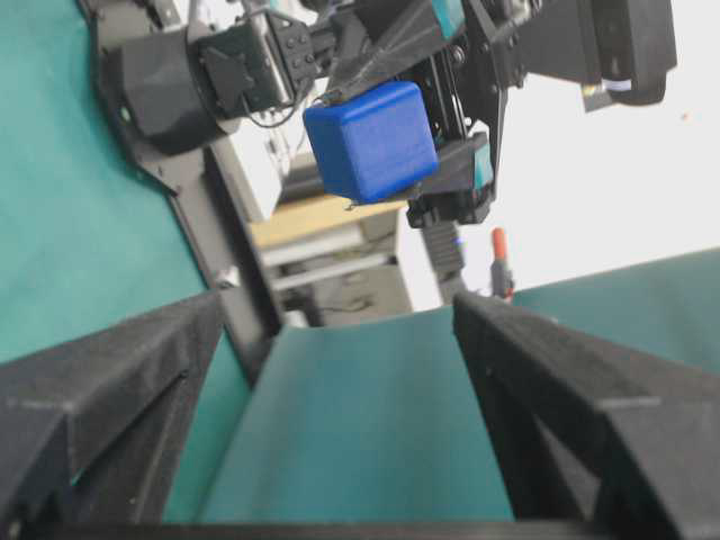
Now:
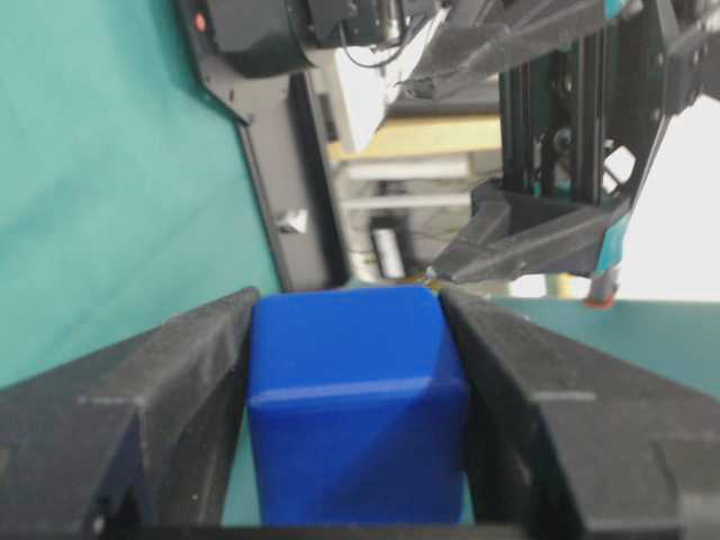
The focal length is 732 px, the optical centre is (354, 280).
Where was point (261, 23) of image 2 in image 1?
[177, 105]
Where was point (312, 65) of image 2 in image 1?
[224, 134]
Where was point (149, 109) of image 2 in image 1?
[96, 188]
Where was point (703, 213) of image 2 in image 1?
[576, 236]
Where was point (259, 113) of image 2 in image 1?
[184, 184]
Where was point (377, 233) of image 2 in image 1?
[288, 315]
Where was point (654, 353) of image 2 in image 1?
[556, 322]
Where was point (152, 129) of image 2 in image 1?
[101, 205]
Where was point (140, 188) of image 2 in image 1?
[101, 254]
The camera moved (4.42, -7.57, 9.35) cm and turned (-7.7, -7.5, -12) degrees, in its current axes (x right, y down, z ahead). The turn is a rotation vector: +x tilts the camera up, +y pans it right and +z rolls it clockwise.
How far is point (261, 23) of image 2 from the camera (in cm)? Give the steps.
Match in image 1: (177, 105)
Lens distortion: small
Corrected for the turn = (177, 105) rotated by (7.7, 7.5, 12) degrees = (321, -22)
Shift in x = 321 - 261 = 60 px
Pixels from centre = 321 - 354 = -33 px
Depth = (focal length * move right - pixels from centre * move ahead) / shift = (732 * 4.42 - (-33) * 9.35) / 60 = (3235.44 - (-308.55)) / 60 = 3543.99 / 60 = 59.1 cm
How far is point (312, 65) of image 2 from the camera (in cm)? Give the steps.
Match in image 1: (224, 134)
Lens distortion: small
Corrected for the turn = (224, 134) rotated by (7.7, 7.5, 12) degrees = (362, 16)
Shift in x = 362 - 312 = 50 px
Pixels from centre = 362 - 354 = 8 px
Depth = (focal length * move right - pixels from centre * move ahead) / shift = (732 * 4.42 - 8 * 9.35) / 50 = (3235.44 - 74.8) / 50 = 3160.64 / 50 = 63.2 cm
